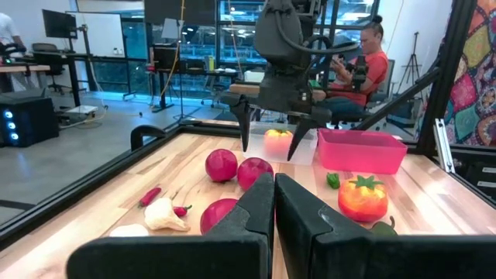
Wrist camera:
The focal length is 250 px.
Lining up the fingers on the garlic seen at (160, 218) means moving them 0.137 m to the left and 0.164 m down.
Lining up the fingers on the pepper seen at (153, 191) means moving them 0.184 m to the left and 0.179 m down.
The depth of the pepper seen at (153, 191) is 0.447 m.
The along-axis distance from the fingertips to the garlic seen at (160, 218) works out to 0.196 m.
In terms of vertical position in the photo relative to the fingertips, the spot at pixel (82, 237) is further down.
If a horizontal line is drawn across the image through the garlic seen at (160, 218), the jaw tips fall above it.
